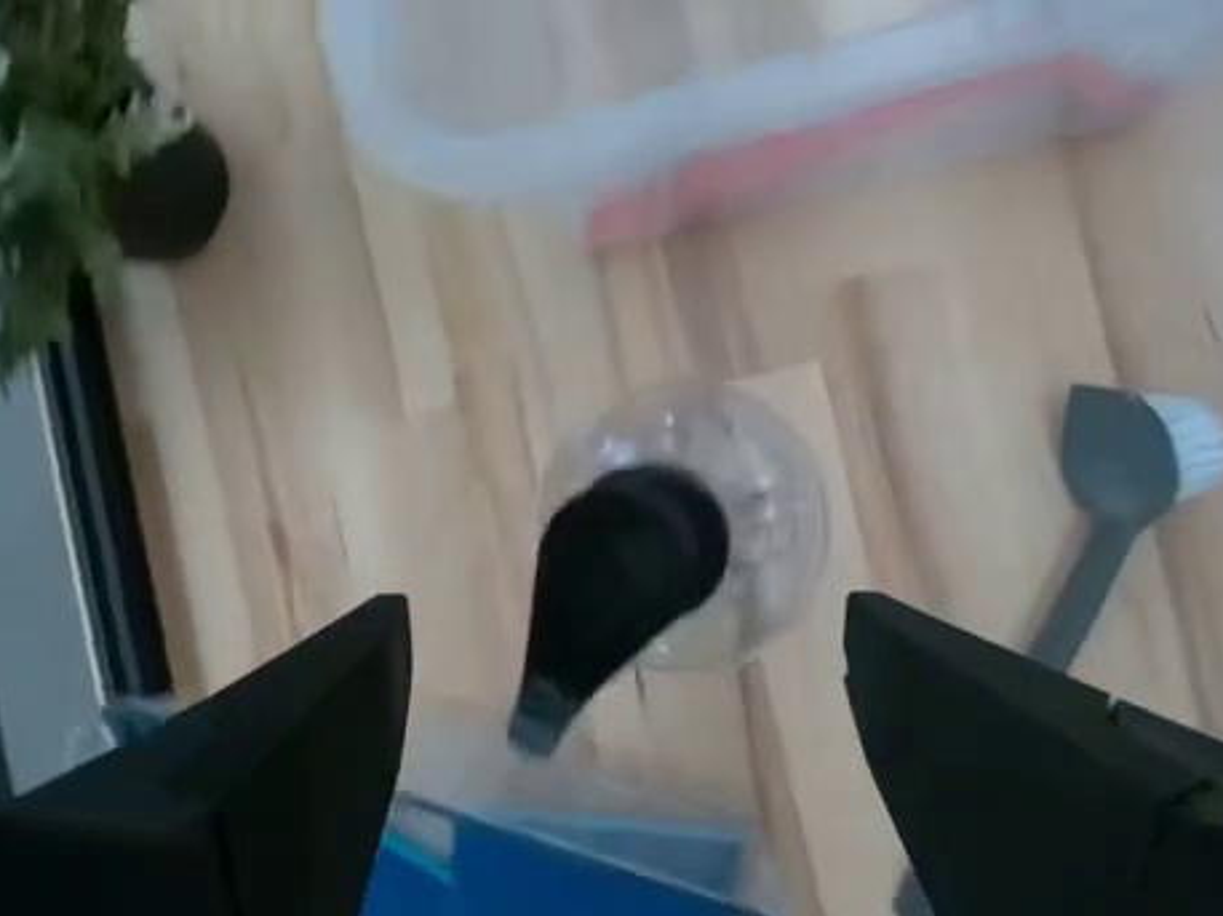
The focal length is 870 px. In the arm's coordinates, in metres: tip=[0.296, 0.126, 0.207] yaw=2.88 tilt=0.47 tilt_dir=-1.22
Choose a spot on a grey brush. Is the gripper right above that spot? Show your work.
Grey brush: at (1146, 441)
Going straight down, the gripper lands at: (653, 628)
Offset right in the image ~ 0.120 m
Offset up in the image ~ 0.037 m
Image right, in the arm's axes = (cos(yaw), sin(yaw)) = (cos(2.88), sin(2.88)) = (-0.966, 0.259)
Image up, in the arm's axes = (-sin(yaw), cos(yaw)) = (-0.259, -0.966)
Move = offset right * image right + offset up * image up = 0.120 * (-0.966, 0.259) + 0.037 * (-0.259, -0.966) = (-0.126, -0.005) m
New position = tip + move = (0.296, 0.126) + (-0.126, -0.005) = (0.170, 0.121) m
Distance to move = sqrt((-0.126)**2 + (-0.005)**2) = 0.126 m
Lined up (within 0.02 m)? 0.126 >= 0.02, so no
